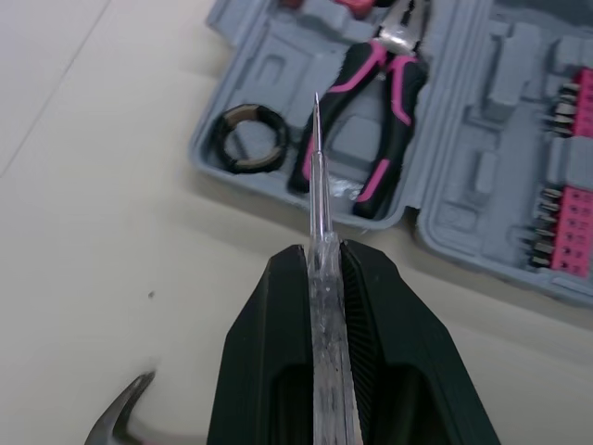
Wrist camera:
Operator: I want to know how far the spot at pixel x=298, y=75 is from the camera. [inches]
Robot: 9 in
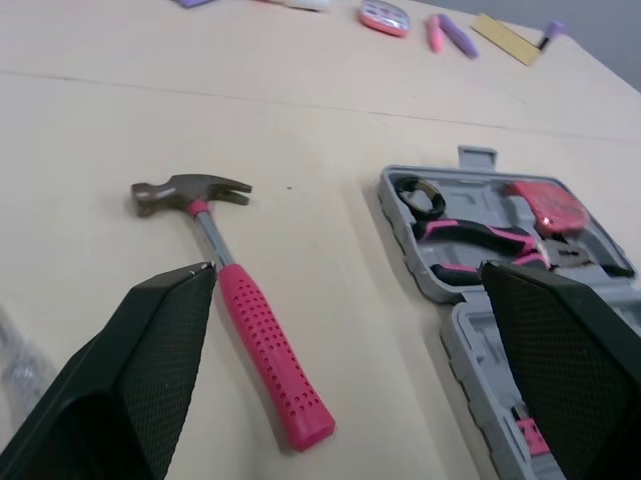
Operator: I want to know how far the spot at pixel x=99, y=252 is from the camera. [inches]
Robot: 8 in
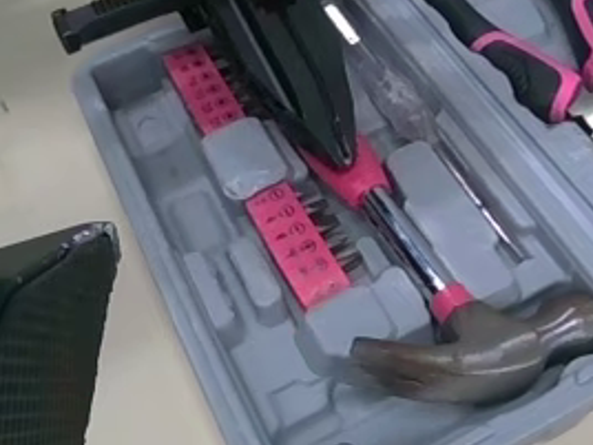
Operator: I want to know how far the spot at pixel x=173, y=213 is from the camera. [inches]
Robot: 12 in
